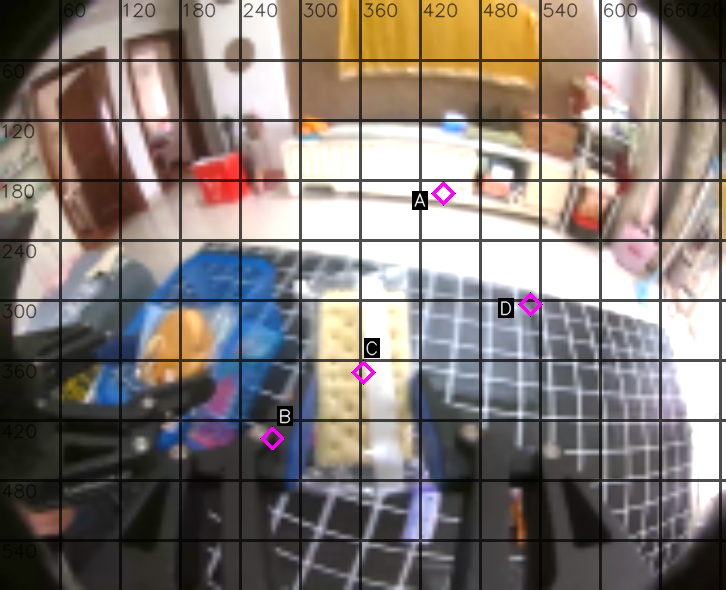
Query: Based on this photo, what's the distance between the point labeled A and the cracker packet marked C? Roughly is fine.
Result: Approximately 1575 mm
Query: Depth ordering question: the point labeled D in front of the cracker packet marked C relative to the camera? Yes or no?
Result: No
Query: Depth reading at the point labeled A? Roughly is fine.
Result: Approximately 1457 mm
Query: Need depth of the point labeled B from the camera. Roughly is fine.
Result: Approximately 73 mm
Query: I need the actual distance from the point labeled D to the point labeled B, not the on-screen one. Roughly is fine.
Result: Approximately 475 mm
